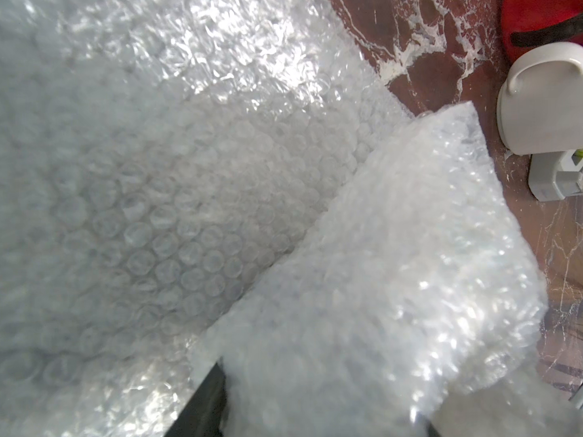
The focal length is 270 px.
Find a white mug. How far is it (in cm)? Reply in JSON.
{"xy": [565, 104], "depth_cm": 23.6}
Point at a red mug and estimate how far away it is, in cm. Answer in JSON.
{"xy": [581, 7], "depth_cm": 22.4}
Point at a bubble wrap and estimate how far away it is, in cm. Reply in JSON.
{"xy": [150, 118], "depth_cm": 11.0}
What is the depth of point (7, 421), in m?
0.09
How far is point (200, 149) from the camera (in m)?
0.12
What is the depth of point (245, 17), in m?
0.13
